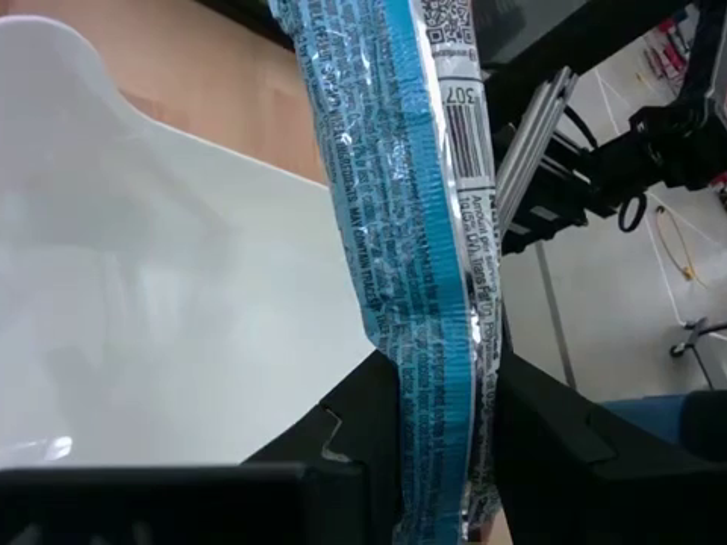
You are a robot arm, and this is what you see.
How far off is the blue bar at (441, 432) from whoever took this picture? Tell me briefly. Looks like 8.3 cm.
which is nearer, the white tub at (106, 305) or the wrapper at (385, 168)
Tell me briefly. Should be the wrapper.
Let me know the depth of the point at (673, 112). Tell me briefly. The camera is 49.1 cm from the point at (673, 112).
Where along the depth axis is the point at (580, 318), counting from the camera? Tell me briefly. Maybe 218.9 cm.
